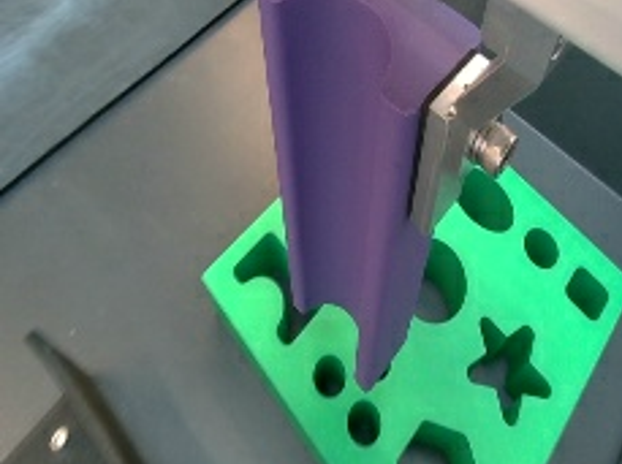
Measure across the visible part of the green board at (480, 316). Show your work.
Actual size: about 24.3 cm
Edges: (305, 434), (592, 242)
Size in pixels = sqrt((592 - 305)^2 + (434 - 242)^2) = 345 px
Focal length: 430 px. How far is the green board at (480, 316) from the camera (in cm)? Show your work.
Distance = focal length * actual size / size in pixels = 430 * 24.3 / 345 = 30.3 cm
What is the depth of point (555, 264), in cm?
32.1
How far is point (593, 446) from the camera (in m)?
0.315
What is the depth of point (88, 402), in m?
0.266
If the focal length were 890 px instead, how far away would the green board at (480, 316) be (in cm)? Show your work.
Distance = focal length * actual size / size in pixels = 890 * 24.3 / 345 = 62.7 cm
